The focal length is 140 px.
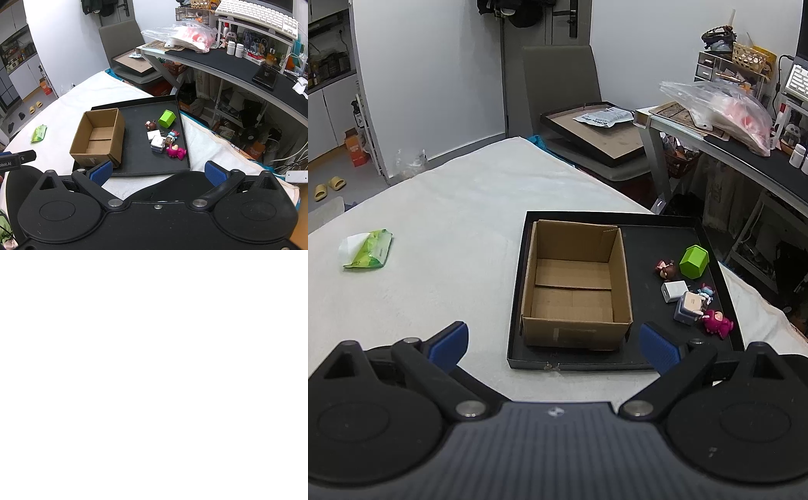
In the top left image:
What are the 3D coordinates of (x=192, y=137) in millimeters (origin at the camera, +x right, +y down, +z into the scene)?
(119, 38, 480)

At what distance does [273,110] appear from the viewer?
64.3cm

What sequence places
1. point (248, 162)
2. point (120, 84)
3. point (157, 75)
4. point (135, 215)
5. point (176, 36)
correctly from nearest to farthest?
point (135, 215)
point (248, 162)
point (176, 36)
point (120, 84)
point (157, 75)

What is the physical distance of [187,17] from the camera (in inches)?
21.28

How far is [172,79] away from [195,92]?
0.635 ft

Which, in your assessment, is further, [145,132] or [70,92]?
[70,92]

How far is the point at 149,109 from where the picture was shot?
59.9 centimetres

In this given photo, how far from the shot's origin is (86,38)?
135.5 centimetres

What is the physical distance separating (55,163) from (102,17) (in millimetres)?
1692

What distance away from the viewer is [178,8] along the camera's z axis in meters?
0.568

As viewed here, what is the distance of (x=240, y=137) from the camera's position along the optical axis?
719mm

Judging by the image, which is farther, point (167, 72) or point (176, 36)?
point (167, 72)

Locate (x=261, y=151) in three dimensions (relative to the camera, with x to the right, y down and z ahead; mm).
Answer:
(614, 150, 678)

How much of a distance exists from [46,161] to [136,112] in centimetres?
46.5

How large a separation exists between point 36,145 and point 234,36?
3.577 ft

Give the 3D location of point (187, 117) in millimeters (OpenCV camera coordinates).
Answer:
(114, -35, 544)

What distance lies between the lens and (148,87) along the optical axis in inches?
33.87

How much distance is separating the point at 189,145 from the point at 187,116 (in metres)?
0.144

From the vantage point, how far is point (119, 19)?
3.676 feet

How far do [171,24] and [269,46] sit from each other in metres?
0.668

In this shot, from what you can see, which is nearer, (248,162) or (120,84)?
(248,162)

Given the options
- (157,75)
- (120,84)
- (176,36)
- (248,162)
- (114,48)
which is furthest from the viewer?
(114,48)

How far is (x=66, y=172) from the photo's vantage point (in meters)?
0.433
